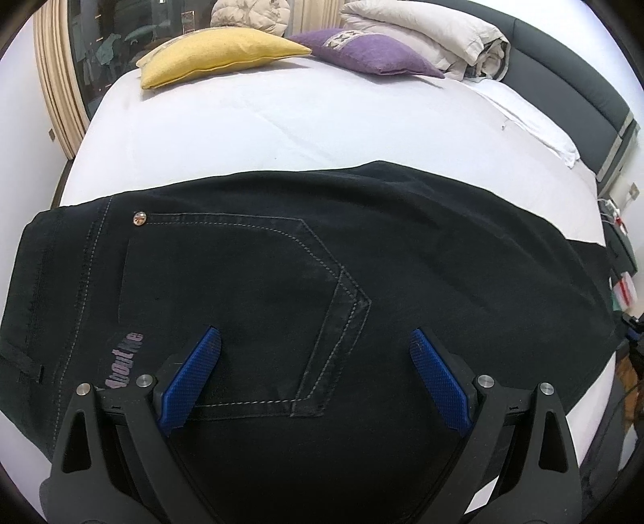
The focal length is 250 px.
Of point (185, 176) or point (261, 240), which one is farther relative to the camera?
point (185, 176)

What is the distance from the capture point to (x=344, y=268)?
0.143 m

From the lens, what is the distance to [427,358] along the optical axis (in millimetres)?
92

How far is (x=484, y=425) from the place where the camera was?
0.146 ft

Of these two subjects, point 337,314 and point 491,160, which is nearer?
point 337,314

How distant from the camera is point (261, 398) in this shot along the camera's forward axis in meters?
0.099

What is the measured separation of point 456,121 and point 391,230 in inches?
21.69

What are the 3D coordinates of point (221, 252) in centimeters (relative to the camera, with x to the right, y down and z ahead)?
(-5.6, -0.6, 13.9)

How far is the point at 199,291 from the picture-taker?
0.416 ft

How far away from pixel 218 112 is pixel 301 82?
25.1 centimetres

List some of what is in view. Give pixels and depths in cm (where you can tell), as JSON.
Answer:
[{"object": "black pants", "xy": [402, 250], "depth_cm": 15.7}, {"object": "headboard", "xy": [571, 68]}, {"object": "rolled duvet", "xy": [428, 32]}, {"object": "bed", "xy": [281, 120]}]

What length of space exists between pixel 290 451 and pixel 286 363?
4.3cm

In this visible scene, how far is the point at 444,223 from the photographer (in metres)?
0.170

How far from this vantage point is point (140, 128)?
288mm

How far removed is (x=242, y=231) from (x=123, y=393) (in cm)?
11.4

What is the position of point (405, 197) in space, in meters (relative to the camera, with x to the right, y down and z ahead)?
(0.066, -0.048, 0.171)

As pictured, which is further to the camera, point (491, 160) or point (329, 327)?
point (491, 160)

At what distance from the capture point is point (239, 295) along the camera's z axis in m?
0.128
